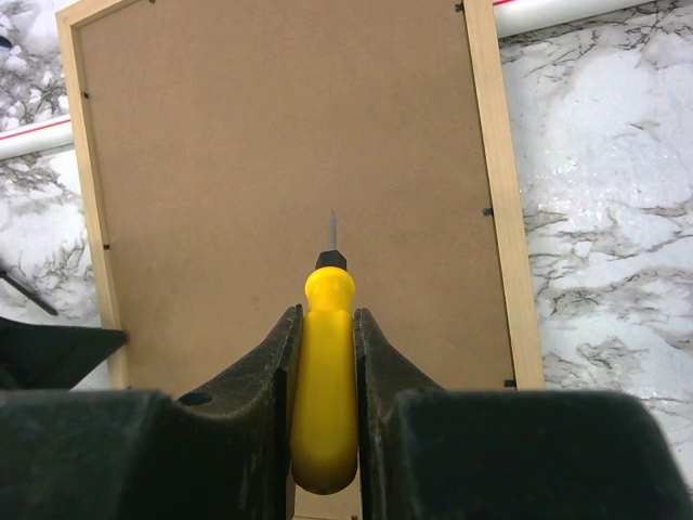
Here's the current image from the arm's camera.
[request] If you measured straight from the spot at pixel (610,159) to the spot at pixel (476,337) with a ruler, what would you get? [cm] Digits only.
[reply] 13.3
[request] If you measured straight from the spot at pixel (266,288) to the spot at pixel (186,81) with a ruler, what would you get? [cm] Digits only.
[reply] 16.9
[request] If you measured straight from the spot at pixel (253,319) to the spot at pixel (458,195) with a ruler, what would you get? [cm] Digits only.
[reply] 16.8
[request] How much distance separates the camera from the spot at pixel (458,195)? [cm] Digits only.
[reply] 25.5
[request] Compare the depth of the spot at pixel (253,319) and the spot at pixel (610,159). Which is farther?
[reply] spot at pixel (253,319)
